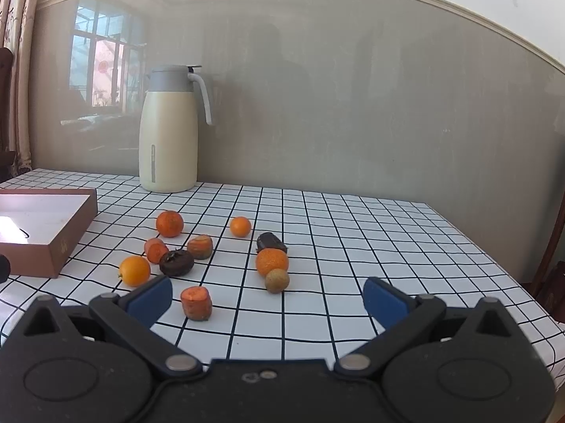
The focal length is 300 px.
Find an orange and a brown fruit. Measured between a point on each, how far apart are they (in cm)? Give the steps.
Orange: pixel (271, 258), depth ≈ 33.5 cm
Brown fruit: pixel (200, 246), depth ≈ 36.5 cm
Gap in the image plane ≈ 8.9 cm
Depth gap = 36.5 - 33.5 = 3.0 cm
Total distance = √(gap in the image plane² + depth gap²) = √(8.9² + 3.0²) = 9.4 cm
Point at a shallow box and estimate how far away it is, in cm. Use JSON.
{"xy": [34, 226], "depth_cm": 37.3}
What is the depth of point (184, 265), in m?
0.326
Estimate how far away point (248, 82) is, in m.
0.635
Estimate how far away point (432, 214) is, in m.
0.616
